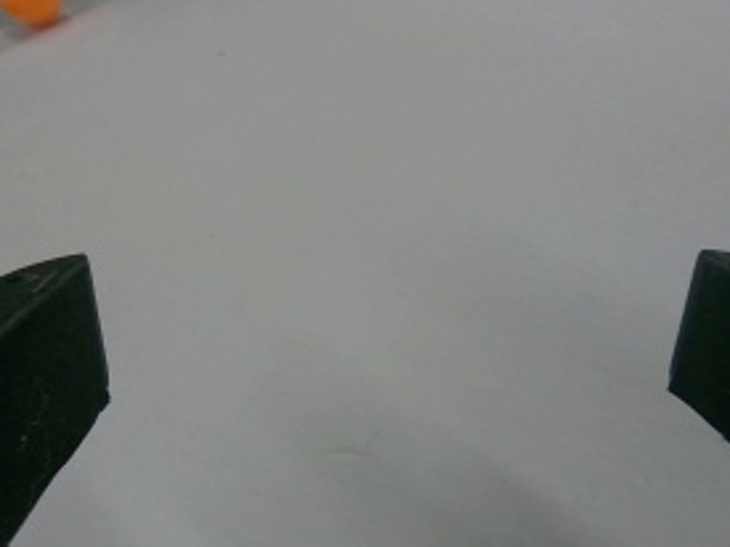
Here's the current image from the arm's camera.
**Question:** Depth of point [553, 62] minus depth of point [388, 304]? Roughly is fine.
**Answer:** 0.09 meters

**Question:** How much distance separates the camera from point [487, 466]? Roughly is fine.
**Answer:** 0.14 meters

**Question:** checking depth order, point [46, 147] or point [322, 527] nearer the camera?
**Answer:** point [322, 527]

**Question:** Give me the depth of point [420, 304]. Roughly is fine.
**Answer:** 0.18 meters

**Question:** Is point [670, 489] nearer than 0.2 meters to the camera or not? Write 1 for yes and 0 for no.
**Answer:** 1

